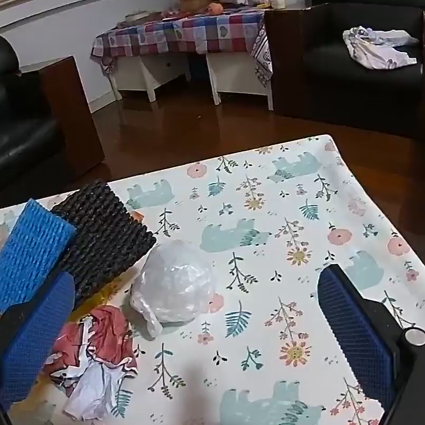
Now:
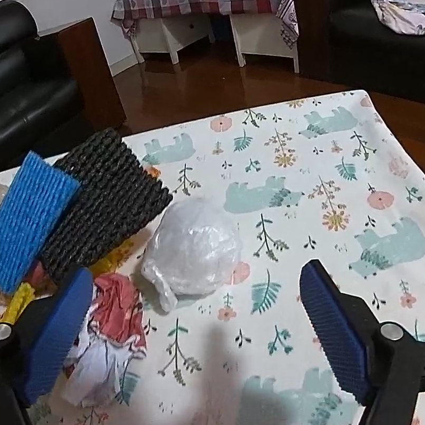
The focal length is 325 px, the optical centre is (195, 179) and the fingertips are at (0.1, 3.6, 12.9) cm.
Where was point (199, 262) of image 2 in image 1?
[180, 294]
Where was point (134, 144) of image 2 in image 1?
[118, 189]
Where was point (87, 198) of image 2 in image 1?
[82, 241]
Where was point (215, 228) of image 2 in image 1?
[193, 265]
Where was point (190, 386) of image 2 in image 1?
[176, 399]
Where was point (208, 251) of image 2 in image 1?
[187, 285]
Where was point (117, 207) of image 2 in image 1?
[108, 249]
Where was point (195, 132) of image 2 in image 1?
[173, 178]
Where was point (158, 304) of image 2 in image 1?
[145, 331]
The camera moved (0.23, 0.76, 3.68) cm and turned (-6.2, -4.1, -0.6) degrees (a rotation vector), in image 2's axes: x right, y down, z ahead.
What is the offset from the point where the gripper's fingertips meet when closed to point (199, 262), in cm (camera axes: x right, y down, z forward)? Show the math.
Same point in image 1: (180, 294)
Lens distortion: small
With the camera's turn undone = (180, 294) rotated by (6.2, 4.1, 0.6) degrees = (202, 256)
Disparity in y = 256 − 262 = -6 px, too small to triangulate
Depth ≈ 18.9 cm
Right of the camera = (x − centre x) × depth / focal length = (199 − 195) × 18.9 / 325 = 0.2 cm
Down from the camera = (y − centre y) × depth / focal length = (262 − 179) × 18.9 / 325 = 4.8 cm
From the fingertips = (right, down, depth) − fingertips = (0.2, 4.8, 18.9) − (0.1, 3.6, 12.9) = (0.1, 1.2, 6.0) cm
Between the fingers? no
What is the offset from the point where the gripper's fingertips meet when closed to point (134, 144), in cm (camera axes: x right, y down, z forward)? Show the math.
Same point in image 1: (118, 189)
Lens distortion: small
With the camera's turn undone = (118, 189) rotated by (6.2, 4.1, 0.6) degrees = (142, 153)
Disparity in y = 153 − 144 = 9 px, too small to triangulate
Depth ≈ 36.1 cm
Right of the camera ≈ -7.0 cm
Down from the camera ≈ -4.0 cm
From the fingertips = (right, down, depth) − fingertips = (-7.0, -4.0, 36.1) − (0.1, 3.6, 12.9) = (-7.1, -7.6, 23.2) cm
Between the fingers? no
